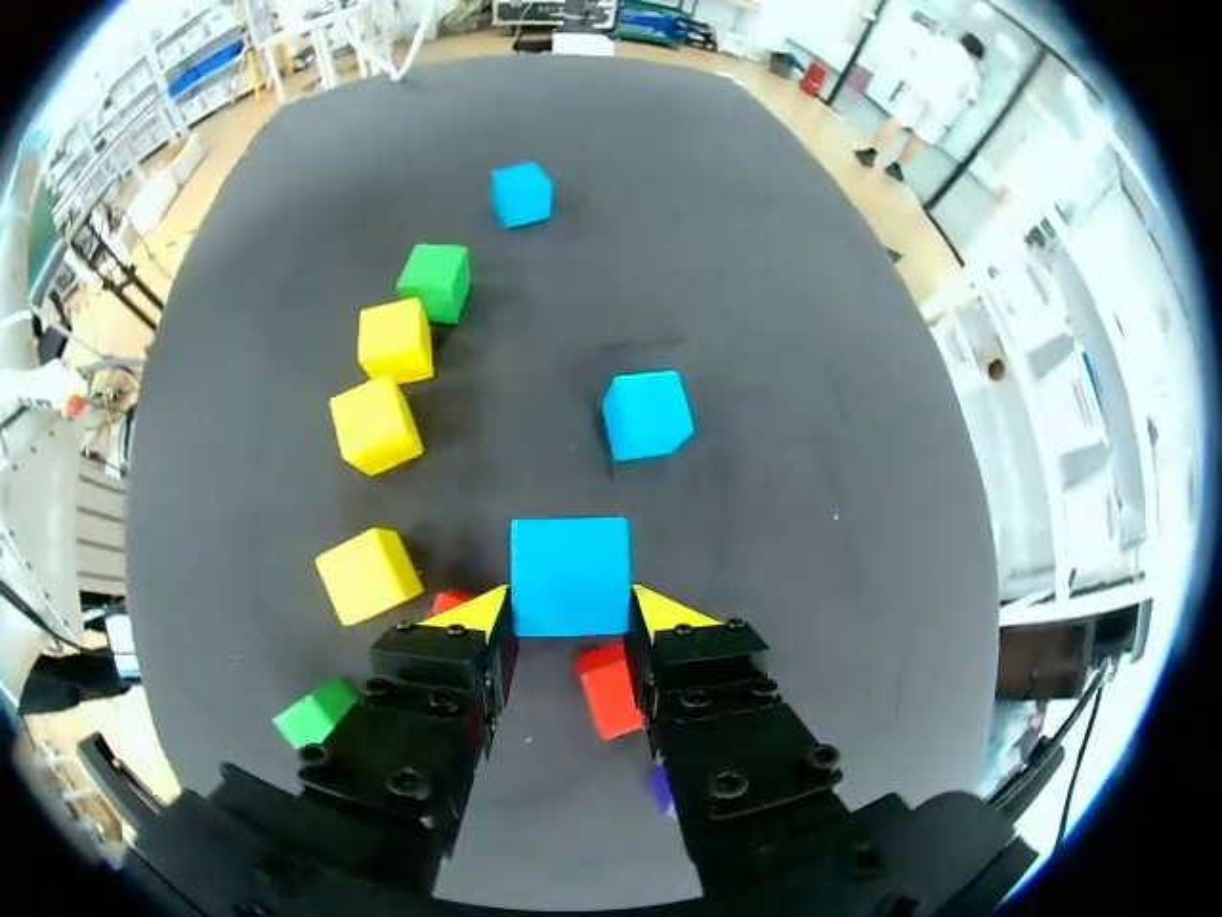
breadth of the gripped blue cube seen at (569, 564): 2.9 cm
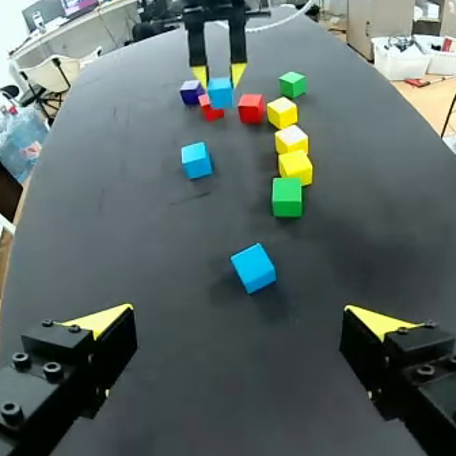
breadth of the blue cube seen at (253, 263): 3.1 cm
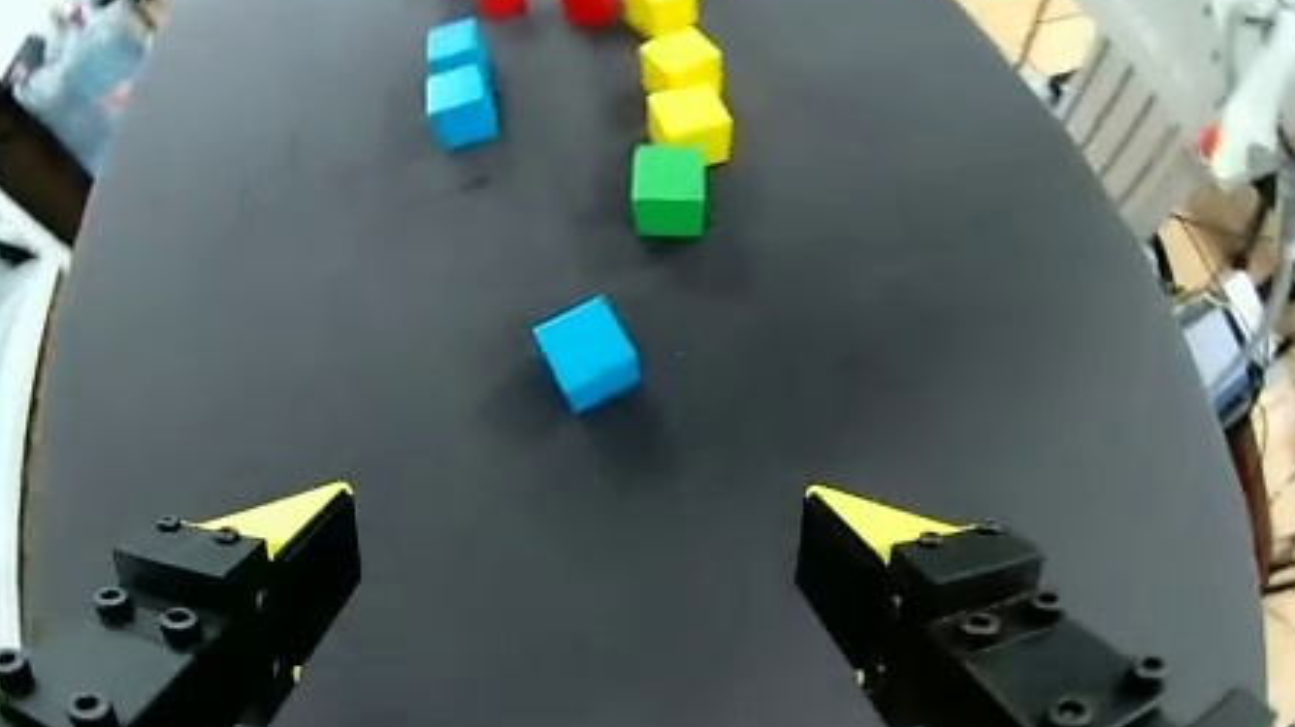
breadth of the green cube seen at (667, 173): 3.1 cm
